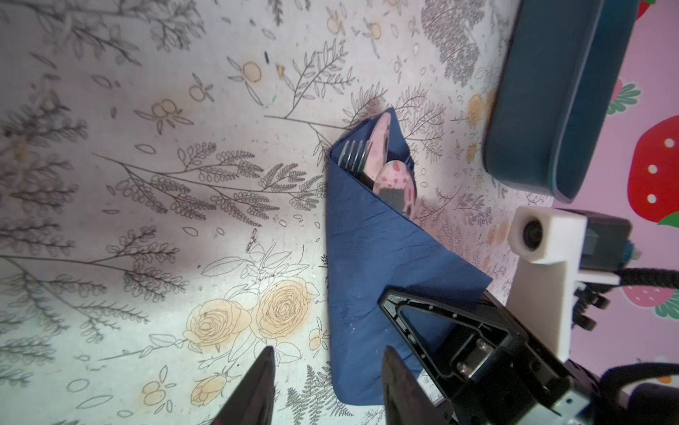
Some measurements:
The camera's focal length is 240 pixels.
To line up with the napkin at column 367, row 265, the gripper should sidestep right.
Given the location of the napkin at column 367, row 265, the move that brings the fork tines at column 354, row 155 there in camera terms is 0.4 in right, 2.6 in down and 0.4 in forward.
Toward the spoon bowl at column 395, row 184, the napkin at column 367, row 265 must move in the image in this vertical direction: up.
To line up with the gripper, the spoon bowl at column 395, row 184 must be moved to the left in this image.
